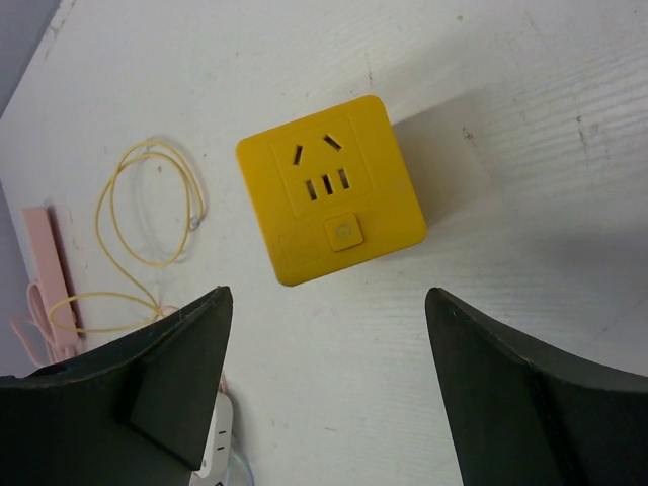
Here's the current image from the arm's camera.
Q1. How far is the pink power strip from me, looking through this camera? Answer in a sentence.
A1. That's 0.543 m.

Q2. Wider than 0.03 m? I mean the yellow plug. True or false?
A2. True.

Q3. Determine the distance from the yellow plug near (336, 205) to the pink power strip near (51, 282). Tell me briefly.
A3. Looks like 0.561 m.

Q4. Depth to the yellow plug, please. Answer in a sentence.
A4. The depth is 0.144 m.

